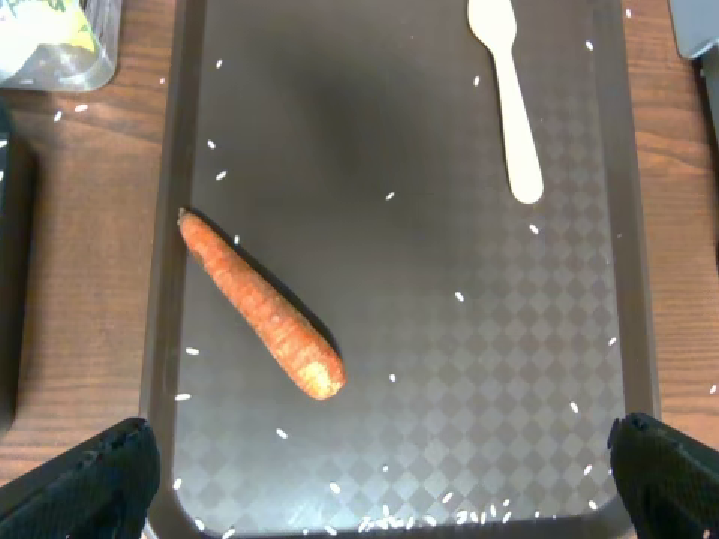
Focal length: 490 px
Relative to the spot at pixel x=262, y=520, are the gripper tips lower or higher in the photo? Higher
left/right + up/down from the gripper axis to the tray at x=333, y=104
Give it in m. 0.030 m left and 0.031 m up
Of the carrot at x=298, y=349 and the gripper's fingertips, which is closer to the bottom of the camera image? The gripper's fingertips
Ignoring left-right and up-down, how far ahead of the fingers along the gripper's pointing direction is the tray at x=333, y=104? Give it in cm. About 25.1 cm
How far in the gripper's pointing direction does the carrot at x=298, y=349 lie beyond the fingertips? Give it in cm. About 13.5 cm
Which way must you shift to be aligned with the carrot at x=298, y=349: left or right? Left
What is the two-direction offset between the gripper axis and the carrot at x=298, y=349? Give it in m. 0.041 m left and 0.074 m down
